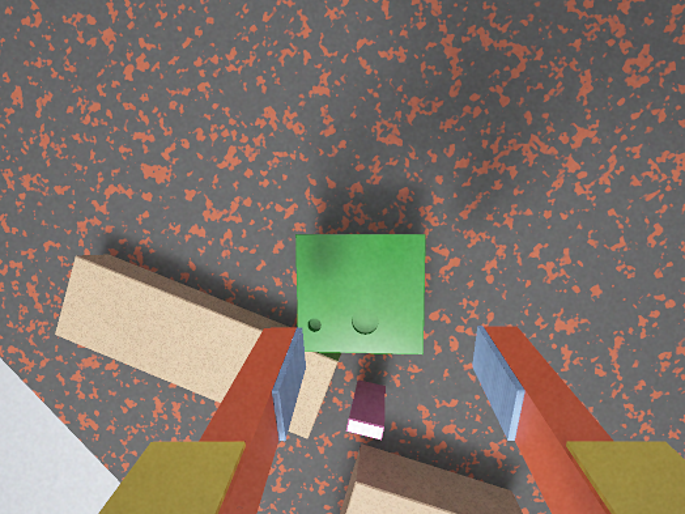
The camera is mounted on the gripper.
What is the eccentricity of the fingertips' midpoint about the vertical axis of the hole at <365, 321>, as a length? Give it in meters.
0.014
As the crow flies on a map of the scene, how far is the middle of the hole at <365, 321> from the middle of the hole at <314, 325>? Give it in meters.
0.030
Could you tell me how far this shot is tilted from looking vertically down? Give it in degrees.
8
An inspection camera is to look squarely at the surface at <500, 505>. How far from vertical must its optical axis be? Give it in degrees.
90
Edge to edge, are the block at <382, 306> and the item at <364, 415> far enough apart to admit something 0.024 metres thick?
yes
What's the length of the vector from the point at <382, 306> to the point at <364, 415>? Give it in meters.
0.068
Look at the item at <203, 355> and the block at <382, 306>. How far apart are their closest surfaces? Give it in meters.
0.005
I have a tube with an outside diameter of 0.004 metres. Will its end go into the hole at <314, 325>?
yes
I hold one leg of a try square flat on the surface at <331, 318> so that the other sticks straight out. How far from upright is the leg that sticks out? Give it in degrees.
0
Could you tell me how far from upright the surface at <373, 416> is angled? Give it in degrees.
0
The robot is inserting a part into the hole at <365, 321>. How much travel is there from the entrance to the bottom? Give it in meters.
0.004
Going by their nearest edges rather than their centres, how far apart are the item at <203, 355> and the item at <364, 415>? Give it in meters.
0.019
